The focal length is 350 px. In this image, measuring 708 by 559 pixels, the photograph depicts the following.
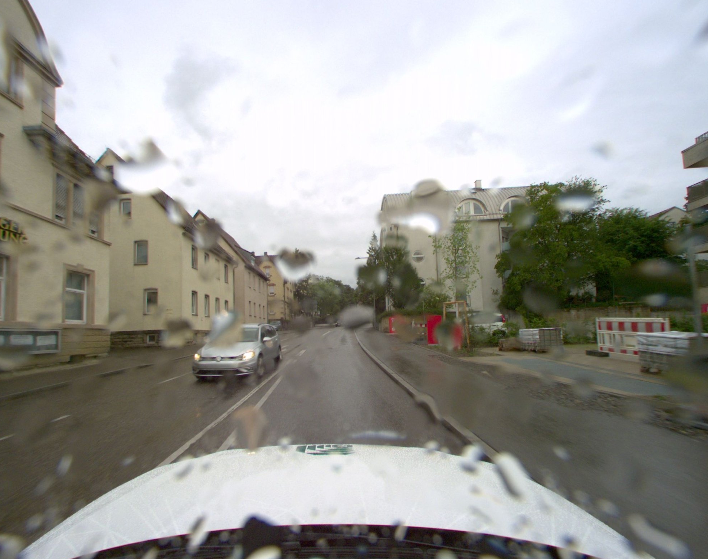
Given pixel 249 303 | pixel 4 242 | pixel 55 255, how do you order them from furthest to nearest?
pixel 249 303
pixel 55 255
pixel 4 242

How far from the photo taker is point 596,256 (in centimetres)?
2884

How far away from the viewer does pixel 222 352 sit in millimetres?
8575

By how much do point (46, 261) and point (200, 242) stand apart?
41.9 feet

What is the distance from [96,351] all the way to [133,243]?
33.7 feet

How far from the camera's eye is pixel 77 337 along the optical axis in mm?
11769

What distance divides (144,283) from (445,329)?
57.7 ft

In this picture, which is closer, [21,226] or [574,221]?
[21,226]

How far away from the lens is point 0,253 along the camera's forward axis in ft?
30.3

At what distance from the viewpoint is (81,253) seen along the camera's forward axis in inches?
491

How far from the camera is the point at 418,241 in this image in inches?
1446

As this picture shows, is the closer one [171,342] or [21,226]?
[21,226]

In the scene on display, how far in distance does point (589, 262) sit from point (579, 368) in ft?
83.8

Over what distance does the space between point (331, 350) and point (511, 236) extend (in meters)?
29.2

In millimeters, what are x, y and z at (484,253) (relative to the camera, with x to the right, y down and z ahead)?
(12719, -2377, 36632)

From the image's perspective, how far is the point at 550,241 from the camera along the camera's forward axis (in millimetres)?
30363

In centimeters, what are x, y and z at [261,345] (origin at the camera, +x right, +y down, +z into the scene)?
(-252, 176, 910)

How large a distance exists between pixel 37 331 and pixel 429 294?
102 feet

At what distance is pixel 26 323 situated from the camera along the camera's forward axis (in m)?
9.71

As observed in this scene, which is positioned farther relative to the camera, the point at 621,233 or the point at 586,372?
the point at 621,233

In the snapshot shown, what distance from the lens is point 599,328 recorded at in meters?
10.7

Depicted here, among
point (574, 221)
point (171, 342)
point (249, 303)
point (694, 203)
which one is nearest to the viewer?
point (171, 342)

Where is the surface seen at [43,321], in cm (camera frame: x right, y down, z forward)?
(-1025, 133, 1042)
